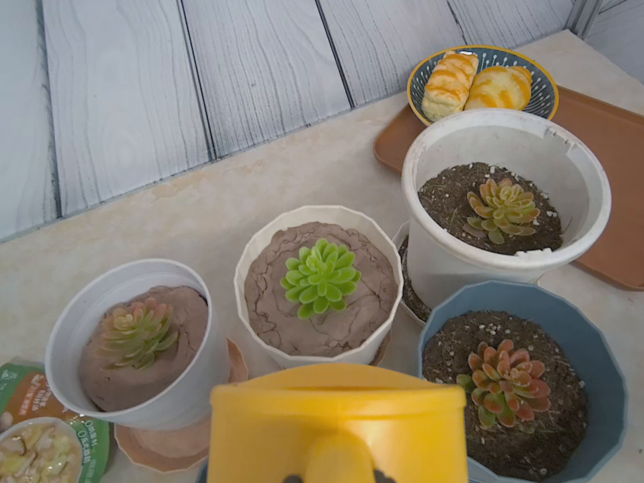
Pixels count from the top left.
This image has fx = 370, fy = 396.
Which is at less depth: the point at (495, 49) or the small white pot at (134, 338)? Answer in a sentence.
Of the two, the point at (495, 49) and the small white pot at (134, 338), the one nearest the camera is the small white pot at (134, 338).
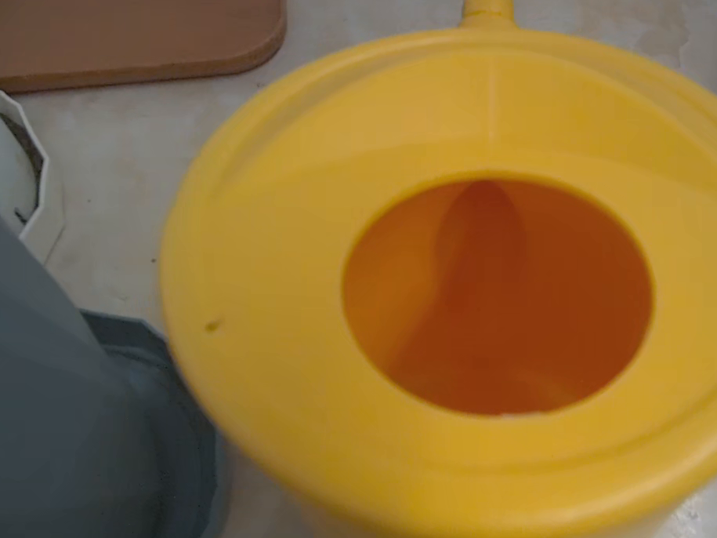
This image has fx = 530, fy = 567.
Which is at less depth: the point at (609, 442) or the point at (117, 132)? Answer in a sentence.
Of the two, the point at (609, 442) and the point at (117, 132), the one nearest the camera is the point at (609, 442).
